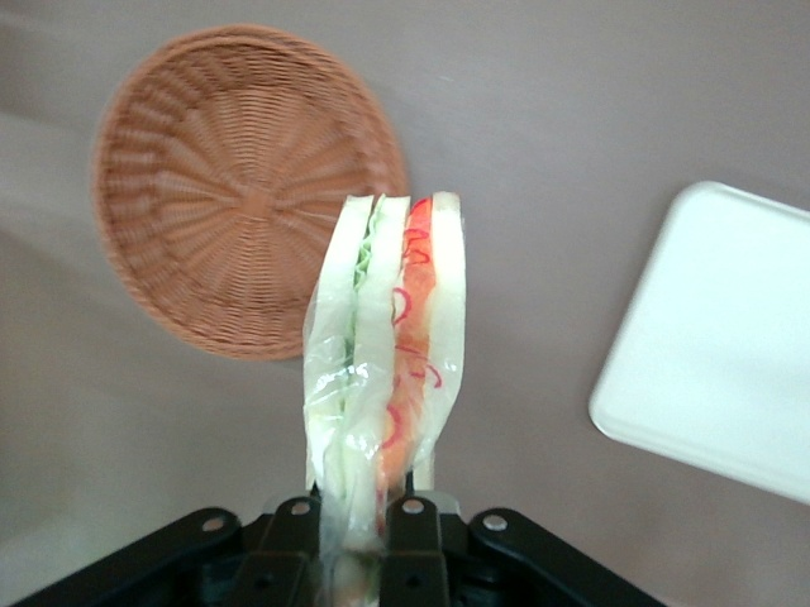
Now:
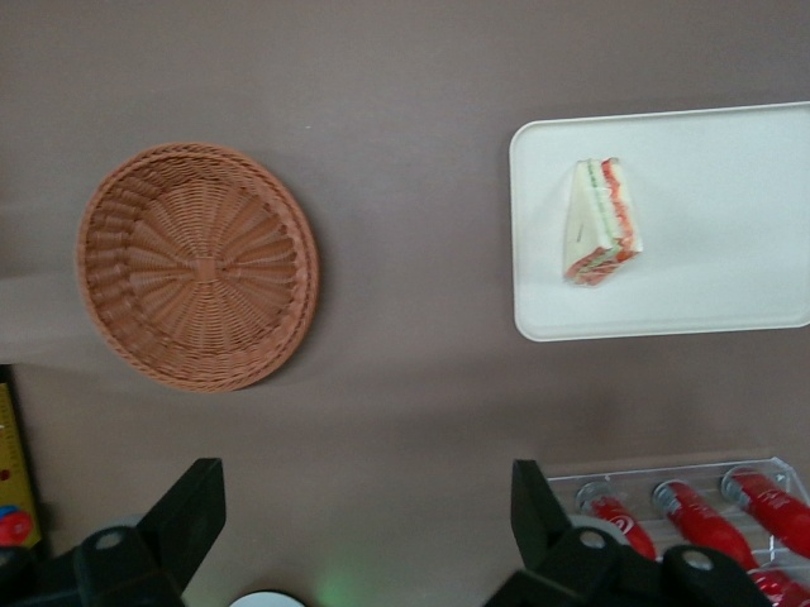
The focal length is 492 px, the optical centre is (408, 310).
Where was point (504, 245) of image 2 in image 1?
[616, 312]
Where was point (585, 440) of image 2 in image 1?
[607, 557]
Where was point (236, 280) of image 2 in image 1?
[287, 229]
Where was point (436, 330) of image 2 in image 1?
[495, 376]
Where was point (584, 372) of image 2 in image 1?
[640, 485]
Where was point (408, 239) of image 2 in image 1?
[508, 261]
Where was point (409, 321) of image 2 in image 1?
[469, 355]
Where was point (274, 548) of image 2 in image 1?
hidden
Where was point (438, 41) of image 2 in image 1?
[649, 37]
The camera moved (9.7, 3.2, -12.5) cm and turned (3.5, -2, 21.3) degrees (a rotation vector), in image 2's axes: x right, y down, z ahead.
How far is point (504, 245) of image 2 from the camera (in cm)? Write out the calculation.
Same point in image 1: (616, 312)
Lens distortion: small
Without the rotation = (616, 312) rotated by (-3.5, 2, -21.3) degrees = (627, 262)
Disparity in x = 627 - 504 = 123 px
Pixels from centre = 627 - 408 = 219 px
Depth = (focal length * move right - pixels from centre * move ahead) / disparity = (492 * 9.7 - 219 * (-12.5)) / 123 = (4772.4 - (-2737.5)) / 123 = 7509.9 / 123 = 61.1 cm
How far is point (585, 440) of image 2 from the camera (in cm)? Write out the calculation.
Same point in image 1: (607, 557)
Lens distortion: small
Without the rotation = (607, 557) rotated by (-3.5, 2, -21.3) degrees = (719, 502)
Disparity in x = 719 - 585 = 134 px
Pixels from centre = 719 - 408 = 311 px
Depth = (focal length * move right - pixels from centre * move ahead) / disparity = (492 * 9.7 - 311 * (-12.5)) / 134 = (4772.4 - (-3887.5)) / 134 = 8659.9 / 134 = 64.6 cm
